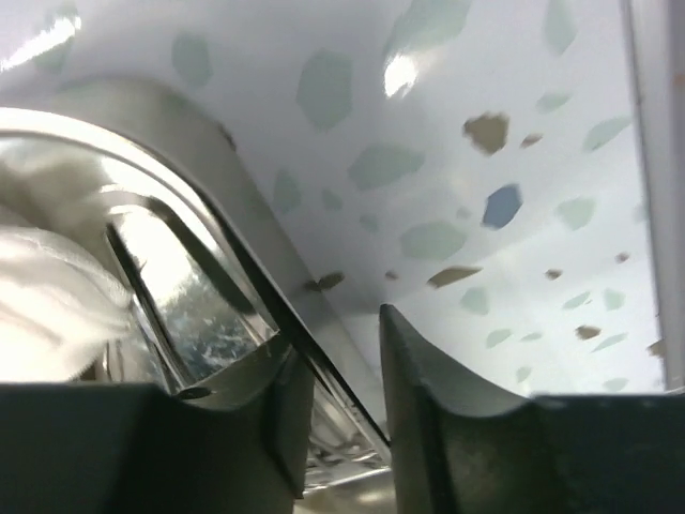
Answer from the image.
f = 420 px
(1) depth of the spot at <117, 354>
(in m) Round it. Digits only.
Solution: 0.15
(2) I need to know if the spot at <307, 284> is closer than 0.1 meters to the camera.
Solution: Nope
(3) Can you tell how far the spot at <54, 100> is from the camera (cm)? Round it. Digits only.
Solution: 10
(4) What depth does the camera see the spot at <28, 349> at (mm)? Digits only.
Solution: 117
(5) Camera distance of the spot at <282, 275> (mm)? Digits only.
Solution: 134
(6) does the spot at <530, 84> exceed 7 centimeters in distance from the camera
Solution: Yep
